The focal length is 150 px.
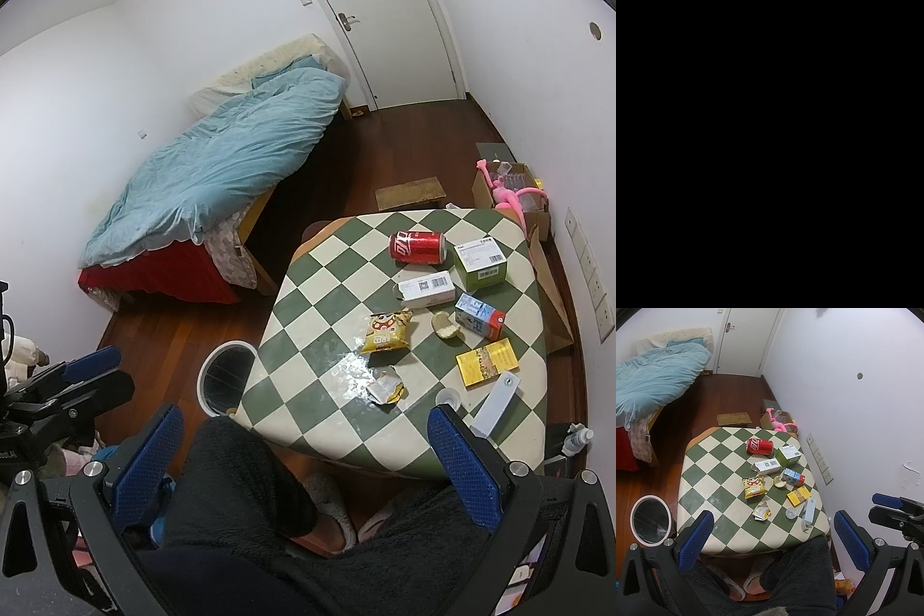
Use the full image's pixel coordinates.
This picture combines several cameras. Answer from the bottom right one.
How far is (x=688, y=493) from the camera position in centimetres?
46.2

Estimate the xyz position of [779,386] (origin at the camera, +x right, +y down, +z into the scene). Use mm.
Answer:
(120, -1021, 1779)

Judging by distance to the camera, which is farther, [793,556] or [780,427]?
[780,427]

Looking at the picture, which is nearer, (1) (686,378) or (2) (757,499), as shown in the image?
(2) (757,499)

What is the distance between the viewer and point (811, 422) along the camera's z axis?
45.32 inches

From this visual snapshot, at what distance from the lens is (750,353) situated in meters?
2.121

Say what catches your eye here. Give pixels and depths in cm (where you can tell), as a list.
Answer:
- crumpled wrapper (761,511): 49.0 cm
- white box (767,467): 59.0 cm
- blue quilt (639,386)
- yellow snack bag (754,486): 51.3 cm
- pink toy (781,428)
- red cola can (759,446): 62.3 cm

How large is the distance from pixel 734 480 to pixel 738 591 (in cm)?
62.3

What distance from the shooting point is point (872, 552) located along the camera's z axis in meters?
0.057

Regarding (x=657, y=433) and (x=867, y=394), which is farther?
(x=657, y=433)

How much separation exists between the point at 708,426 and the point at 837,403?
1.159 metres

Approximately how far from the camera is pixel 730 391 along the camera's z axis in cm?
189.7

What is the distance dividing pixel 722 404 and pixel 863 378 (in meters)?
1.519

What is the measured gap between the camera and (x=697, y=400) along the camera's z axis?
5.099 ft

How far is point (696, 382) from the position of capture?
1.874 metres

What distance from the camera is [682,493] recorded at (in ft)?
1.478

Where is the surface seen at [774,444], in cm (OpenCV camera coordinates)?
(2.2, -9.2, 74.4)

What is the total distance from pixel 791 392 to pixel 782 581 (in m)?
1.614
